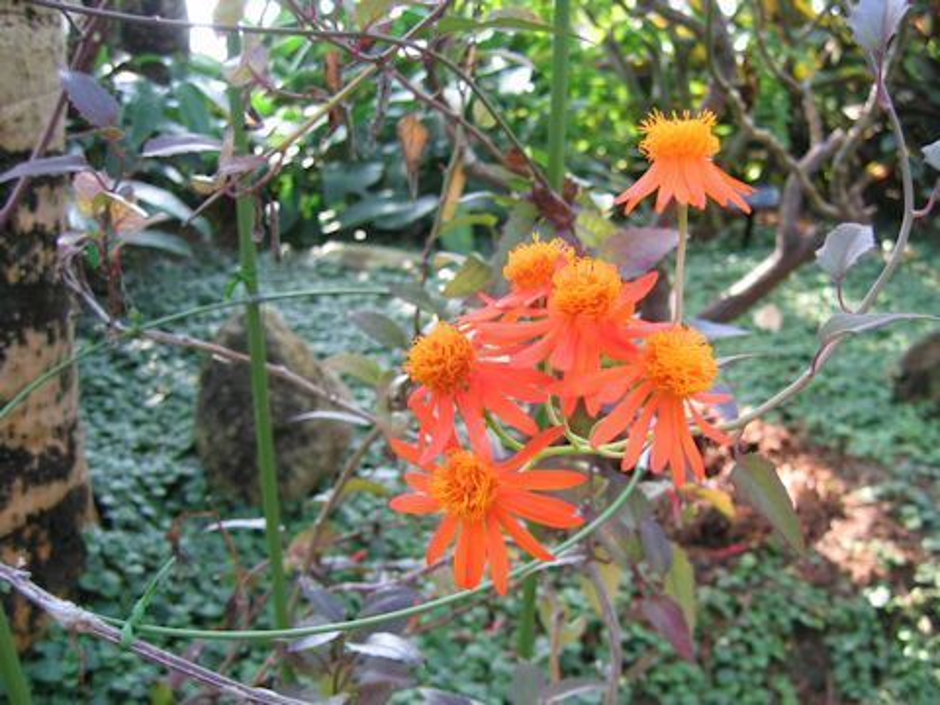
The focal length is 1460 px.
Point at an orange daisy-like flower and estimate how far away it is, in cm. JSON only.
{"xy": [486, 506], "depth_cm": 47.6}
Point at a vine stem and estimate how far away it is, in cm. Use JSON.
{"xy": [259, 375], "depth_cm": 70.9}
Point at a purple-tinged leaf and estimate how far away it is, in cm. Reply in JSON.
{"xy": [768, 496], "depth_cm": 53.6}
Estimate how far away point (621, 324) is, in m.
0.480
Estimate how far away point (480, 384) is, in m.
0.485
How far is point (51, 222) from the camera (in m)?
0.865
